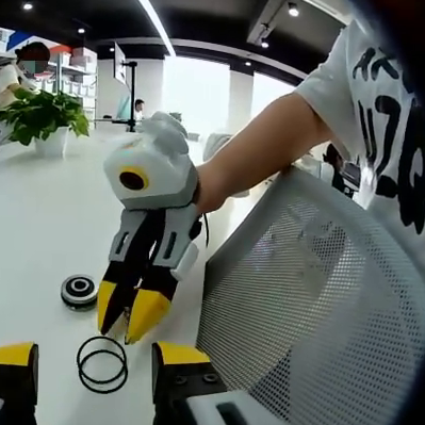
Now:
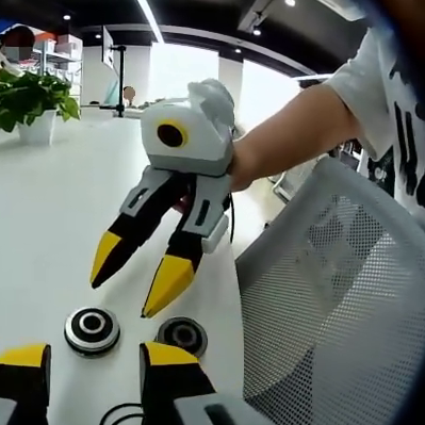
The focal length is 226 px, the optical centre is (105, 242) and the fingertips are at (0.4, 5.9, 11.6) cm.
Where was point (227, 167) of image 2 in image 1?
[193, 195]
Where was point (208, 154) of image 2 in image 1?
[169, 189]
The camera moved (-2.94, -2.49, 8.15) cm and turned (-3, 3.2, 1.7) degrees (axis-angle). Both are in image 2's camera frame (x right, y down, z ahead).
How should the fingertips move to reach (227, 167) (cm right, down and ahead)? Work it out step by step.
Same point in image 1: (193, 195)
Lens distortion: too large to triangulate
Depth by eye ≈ 18.1 cm
Right of the camera ≈ 11.4 cm
Down from the camera ≈ -6.9 cm
Offset = (right, down, depth) - fingertips = (11.4, -6.9, 18.1) - (0.4, 5.9, 11.6) = (11.0, -12.8, 6.5) cm
Between the fingers? no
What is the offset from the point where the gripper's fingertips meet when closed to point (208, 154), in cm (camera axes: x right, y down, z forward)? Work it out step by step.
Same point in image 1: (169, 189)
Lens distortion: too large to triangulate
Depth by eye ≈ 16.0 cm
Right of the camera ≈ 8.3 cm
Down from the camera ≈ -7.1 cm
Offset = (right, down, depth) - fingertips = (8.3, -7.1, 16.0) - (0.4, 5.9, 11.6) = (7.9, -13.0, 4.4) cm
Between the fingers? no
